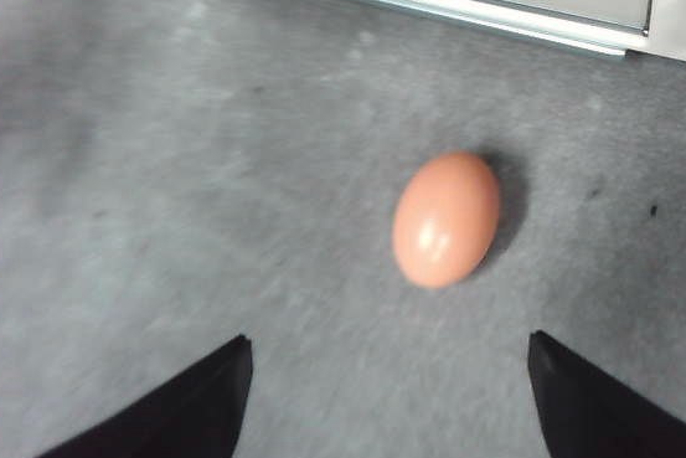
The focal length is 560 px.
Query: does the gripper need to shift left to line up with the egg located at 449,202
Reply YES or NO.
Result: NO
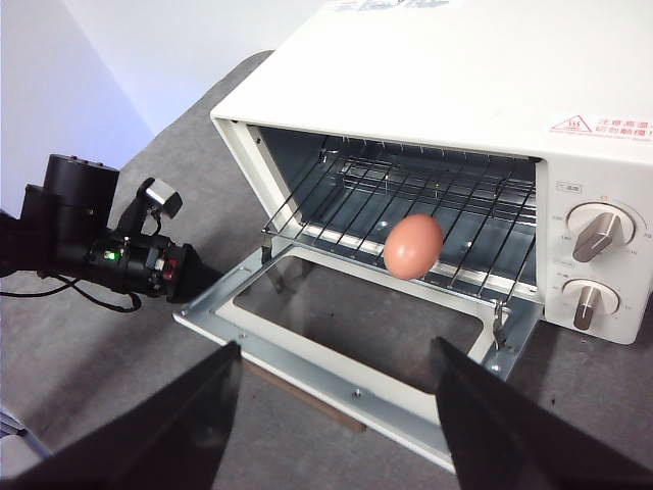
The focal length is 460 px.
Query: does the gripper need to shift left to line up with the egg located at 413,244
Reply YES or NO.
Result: NO
